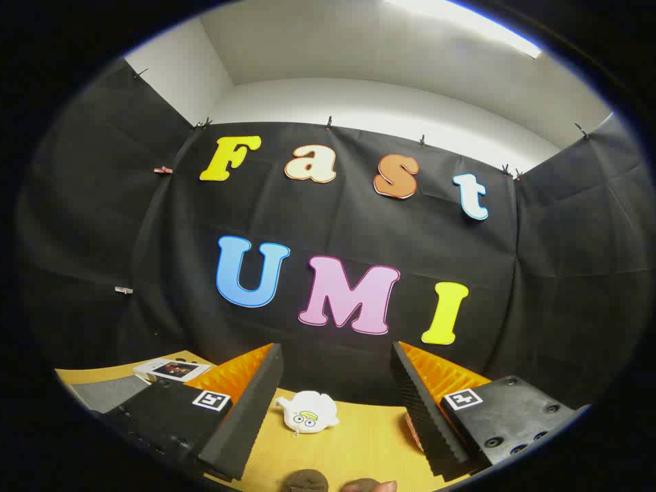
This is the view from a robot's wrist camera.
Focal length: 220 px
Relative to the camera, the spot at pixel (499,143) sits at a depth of 106.7 centimeters.
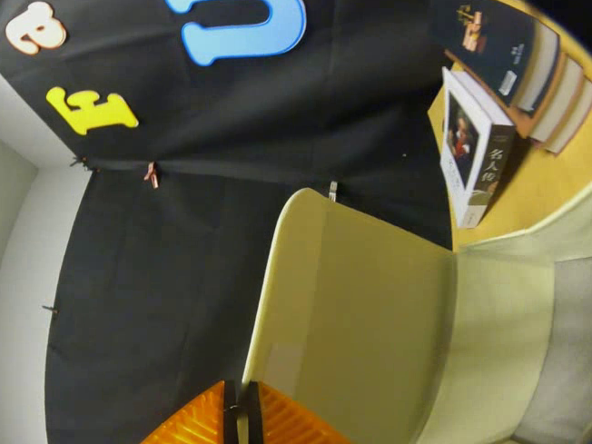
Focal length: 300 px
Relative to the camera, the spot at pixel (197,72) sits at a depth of 70.6 centimeters.
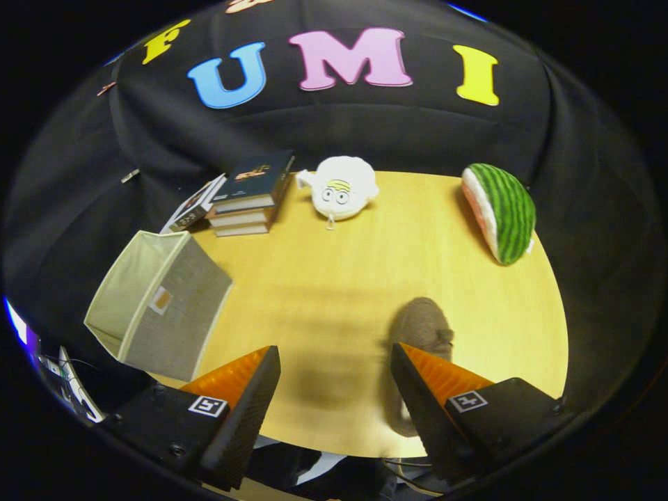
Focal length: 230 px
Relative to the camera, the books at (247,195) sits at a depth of 47.1 centimeters.
